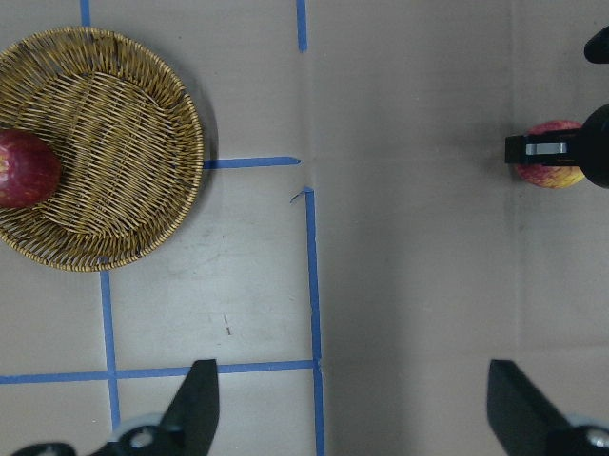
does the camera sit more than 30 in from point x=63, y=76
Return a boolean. false
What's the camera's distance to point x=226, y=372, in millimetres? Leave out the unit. 513
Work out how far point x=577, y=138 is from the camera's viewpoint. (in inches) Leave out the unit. 14.6
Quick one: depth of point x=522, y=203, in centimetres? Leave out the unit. 51.1
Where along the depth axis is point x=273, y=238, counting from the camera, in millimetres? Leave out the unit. 506
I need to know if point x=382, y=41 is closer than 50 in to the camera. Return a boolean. true
